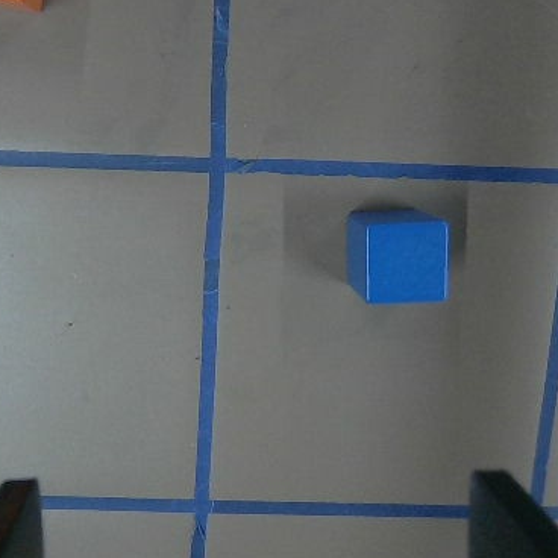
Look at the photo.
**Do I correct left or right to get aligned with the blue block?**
right

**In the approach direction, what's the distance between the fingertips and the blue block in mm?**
257

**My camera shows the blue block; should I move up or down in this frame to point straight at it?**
up

